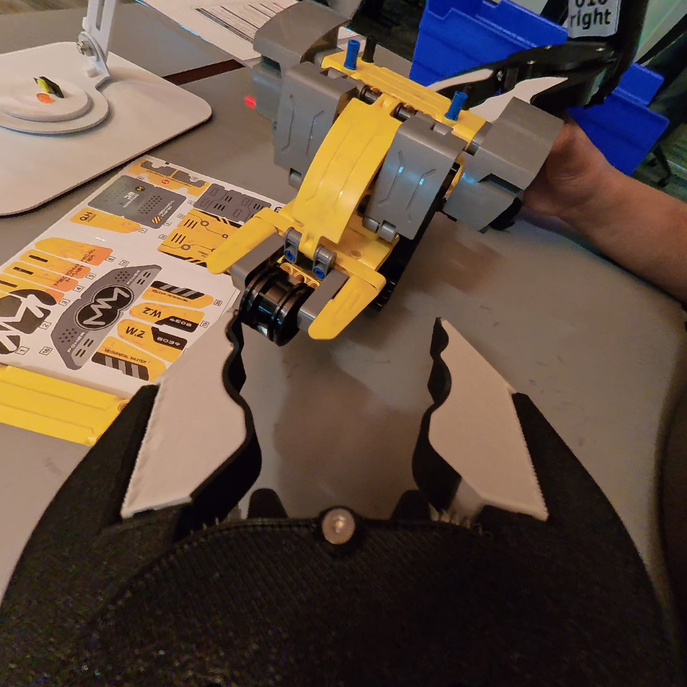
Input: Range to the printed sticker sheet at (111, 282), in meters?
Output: about 0.181 meters
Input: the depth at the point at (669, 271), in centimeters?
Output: about 30.4 centimeters
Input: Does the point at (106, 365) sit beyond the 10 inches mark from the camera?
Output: nope
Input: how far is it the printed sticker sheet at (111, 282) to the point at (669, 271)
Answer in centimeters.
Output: about 50.6 centimeters
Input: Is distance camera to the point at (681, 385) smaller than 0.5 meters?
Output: yep
